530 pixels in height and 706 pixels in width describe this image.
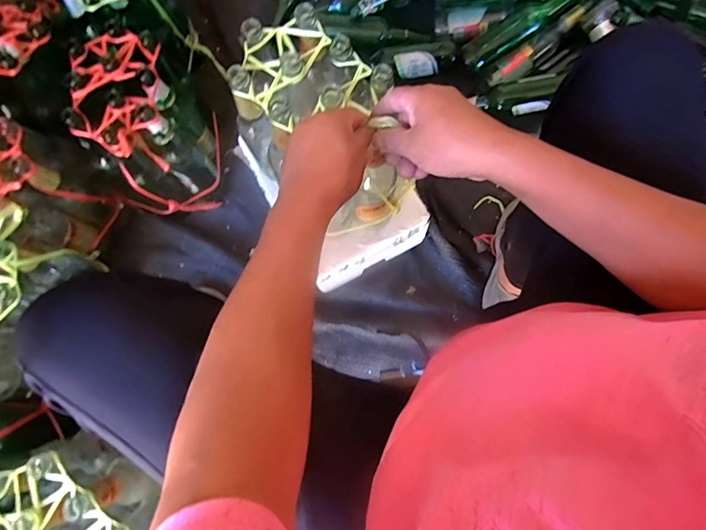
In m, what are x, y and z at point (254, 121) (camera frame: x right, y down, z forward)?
(-0.135, -0.197, 0.603)

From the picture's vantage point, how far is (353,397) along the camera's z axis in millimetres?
477

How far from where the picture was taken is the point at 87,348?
1.059 ft

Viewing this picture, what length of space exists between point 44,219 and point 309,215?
63.8cm

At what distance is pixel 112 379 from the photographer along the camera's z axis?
1.068 ft

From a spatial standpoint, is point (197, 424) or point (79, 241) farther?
point (79, 241)

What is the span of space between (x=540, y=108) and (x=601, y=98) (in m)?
0.454

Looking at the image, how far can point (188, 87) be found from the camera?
32.22 inches

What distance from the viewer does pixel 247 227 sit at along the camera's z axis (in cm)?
90.6

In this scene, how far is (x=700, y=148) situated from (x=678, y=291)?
0.178 meters

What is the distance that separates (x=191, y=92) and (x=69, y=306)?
62.2 cm

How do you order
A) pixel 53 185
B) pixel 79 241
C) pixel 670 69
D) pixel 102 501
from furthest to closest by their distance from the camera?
pixel 79 241, pixel 53 185, pixel 102 501, pixel 670 69

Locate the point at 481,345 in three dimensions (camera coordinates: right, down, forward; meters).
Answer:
(0.102, 0.064, 0.348)

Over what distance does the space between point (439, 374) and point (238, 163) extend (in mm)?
708

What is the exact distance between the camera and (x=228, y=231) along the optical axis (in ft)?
2.916

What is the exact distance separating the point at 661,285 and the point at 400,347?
20.66 inches

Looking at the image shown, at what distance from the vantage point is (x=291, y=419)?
0.305 metres

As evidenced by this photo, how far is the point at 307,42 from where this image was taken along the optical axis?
577mm

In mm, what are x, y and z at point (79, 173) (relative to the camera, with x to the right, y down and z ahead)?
(-493, -164, 791)

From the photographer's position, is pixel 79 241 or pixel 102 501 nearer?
pixel 102 501

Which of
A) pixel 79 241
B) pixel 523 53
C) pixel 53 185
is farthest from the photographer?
pixel 523 53

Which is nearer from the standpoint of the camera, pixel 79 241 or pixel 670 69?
pixel 670 69

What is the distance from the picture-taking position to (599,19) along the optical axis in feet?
2.884
